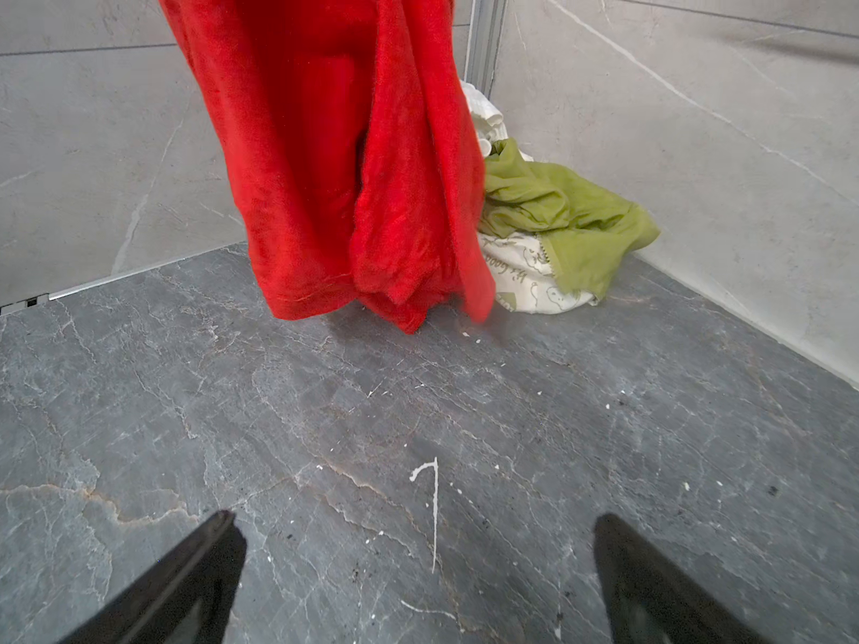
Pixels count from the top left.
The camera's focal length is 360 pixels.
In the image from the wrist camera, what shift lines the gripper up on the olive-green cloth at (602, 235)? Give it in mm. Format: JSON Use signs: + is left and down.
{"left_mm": -179, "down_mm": -2}
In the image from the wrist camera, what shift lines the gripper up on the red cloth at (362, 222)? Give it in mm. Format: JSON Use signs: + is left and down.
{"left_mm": 32, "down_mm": -37}
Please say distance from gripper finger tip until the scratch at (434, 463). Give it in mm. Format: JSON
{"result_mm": 183}
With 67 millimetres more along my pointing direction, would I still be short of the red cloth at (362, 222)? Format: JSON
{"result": true}
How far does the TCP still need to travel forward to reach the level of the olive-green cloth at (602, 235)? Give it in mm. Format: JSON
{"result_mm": 274}
